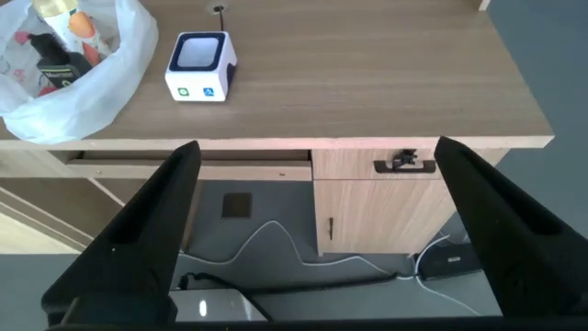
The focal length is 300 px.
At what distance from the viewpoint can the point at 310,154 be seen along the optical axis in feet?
1.723

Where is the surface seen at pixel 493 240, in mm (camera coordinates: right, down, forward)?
(58, 23, 85)

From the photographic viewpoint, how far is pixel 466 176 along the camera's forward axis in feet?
0.329

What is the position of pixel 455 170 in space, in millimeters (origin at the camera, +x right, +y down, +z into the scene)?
(58, 3, 105)

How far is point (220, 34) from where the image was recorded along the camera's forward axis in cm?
49.9

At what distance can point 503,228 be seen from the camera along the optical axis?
8.2 cm

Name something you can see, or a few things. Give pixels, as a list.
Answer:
- scanner [200,66]
- keyed lock [402,162]

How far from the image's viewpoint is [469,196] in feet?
0.319

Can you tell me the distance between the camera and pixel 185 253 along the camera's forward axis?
1038 mm

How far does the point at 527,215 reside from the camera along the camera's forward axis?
8.1 cm

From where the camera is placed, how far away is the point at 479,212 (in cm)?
9.2
